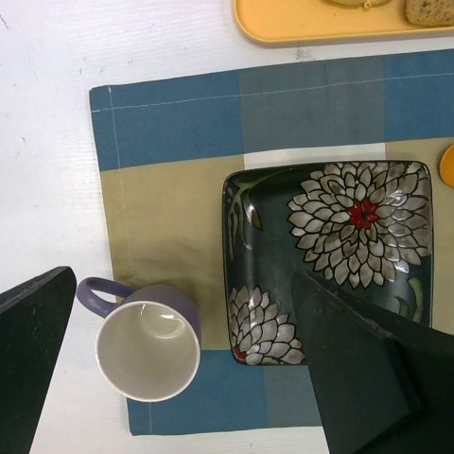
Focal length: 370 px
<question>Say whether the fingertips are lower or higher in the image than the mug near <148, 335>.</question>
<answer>Higher.</answer>
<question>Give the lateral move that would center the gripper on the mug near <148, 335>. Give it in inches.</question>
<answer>1.7 in left.</answer>
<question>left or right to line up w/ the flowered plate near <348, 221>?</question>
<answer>Right.</answer>
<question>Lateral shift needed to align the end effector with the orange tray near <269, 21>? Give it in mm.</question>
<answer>72 mm right.</answer>
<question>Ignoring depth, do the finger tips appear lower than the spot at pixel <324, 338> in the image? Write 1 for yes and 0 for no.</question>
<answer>0.</answer>
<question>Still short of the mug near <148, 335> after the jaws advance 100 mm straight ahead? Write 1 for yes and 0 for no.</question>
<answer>0</answer>
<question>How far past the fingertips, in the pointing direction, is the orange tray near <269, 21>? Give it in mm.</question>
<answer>Roughly 291 mm.</answer>
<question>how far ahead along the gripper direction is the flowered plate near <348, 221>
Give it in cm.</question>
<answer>Roughly 15.3 cm.</answer>
